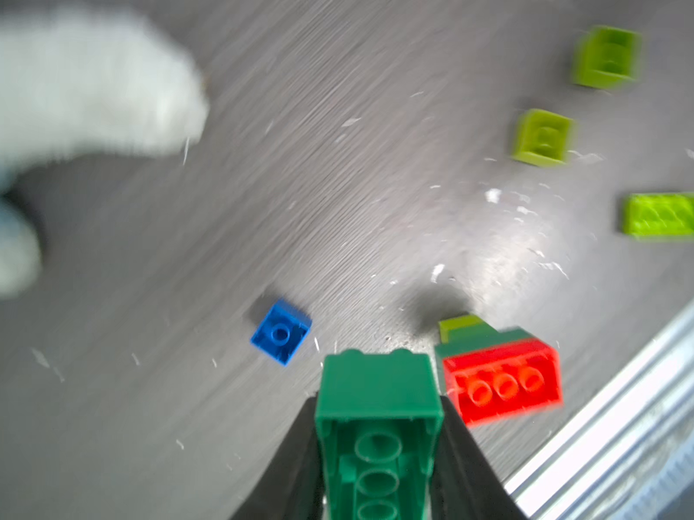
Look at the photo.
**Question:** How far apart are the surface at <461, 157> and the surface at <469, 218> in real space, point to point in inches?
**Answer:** 1.8

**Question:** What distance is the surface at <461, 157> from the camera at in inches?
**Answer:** 8.9

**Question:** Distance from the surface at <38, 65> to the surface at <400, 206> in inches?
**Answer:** 8.7

